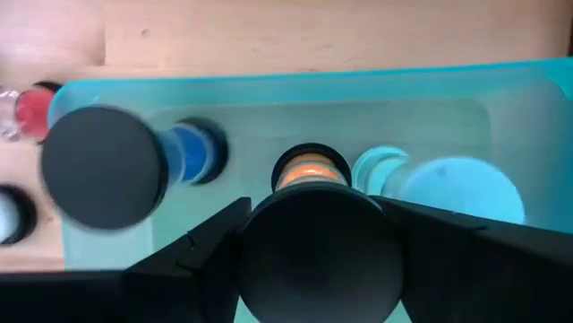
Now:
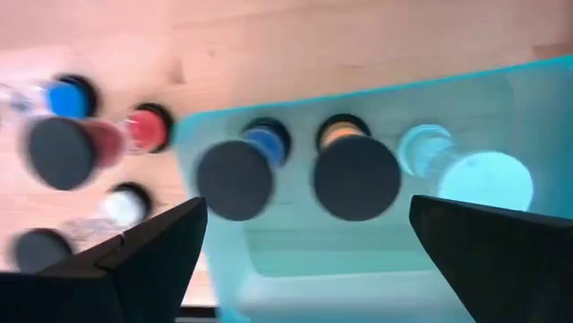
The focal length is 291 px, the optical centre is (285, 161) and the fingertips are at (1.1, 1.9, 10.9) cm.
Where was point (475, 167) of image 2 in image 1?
[446, 176]
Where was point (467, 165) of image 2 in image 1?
[435, 172]
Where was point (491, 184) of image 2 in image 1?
[467, 197]
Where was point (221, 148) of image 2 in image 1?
[86, 110]
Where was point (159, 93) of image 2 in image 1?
[71, 73]
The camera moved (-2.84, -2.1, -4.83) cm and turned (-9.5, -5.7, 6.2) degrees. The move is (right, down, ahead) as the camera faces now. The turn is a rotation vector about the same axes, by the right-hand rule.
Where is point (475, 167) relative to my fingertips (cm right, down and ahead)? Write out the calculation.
Match in image 1: (446, 176)
Lens distortion: small
Without the rotation = (446, 176) rotated by (9.5, 5.7, -6.2) degrees = (486, 107)
Shift in y = 107 − 167 = -60 px
Pixels from centre = 107 − 161 = -54 px
Depth = (focal length × move down − pixels from centre × move ahead) ÷ shift = (291 × (-2.1) − (-54) × (-4.83)) ÷ (-60) = (-611.1 − 260.82) ÷ (-60) = -871.92 ÷ (-60) = 14.5 cm
Right of the camera = (x − centre x) × depth ÷ focal length = (475 − 285) × 14.5 ÷ 291 = 9.5 cm
Down from the camera = (y − centre y) × depth ÷ focal length = (167 − 161) × 14.5 ÷ 291 = 0.3 cm
Offset = (right, down, depth) − fingertips = (9.5, 0.3, 14.5) − (1.1, 1.9, 10.9) = (8.4, -1.6, 3.6) cm
Would closing now pinch that exact spot? no
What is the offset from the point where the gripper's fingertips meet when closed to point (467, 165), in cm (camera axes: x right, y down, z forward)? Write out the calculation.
Match in image 1: (435, 172)
Lens distortion: small
Without the rotation = (435, 172) rotated by (9.5, 5.7, -6.2) degrees = (474, 104)
Shift in y = 104 − 165 = -61 px
Pixels from centre = 104 − 161 = -57 px
Depth = (focal length × move down − pixels from centre × move ahead) ÷ shift = (291 × (-2.1) − (-57) × (-4.83)) ÷ (-61) = (-611.1 − 275.31) ÷ (-61) = -886.41 ÷ (-61) = 14.5 cm
Right of the camera = (x − centre x) × depth ÷ focal length = (467 − 285) × 14.5 ÷ 291 = 9.1 cm
Down from the camera = (y − centre y) × depth ÷ focal length = (165 − 161) × 14.5 ÷ 291 = 0.2 cm
Offset = (right, down, depth) − fingertips = (9.1, 0.2, 14.5) − (1.1, 1.9, 10.9) = (8.0, -1.7, 3.6) cm
Would closing now pinch that exact spot? no
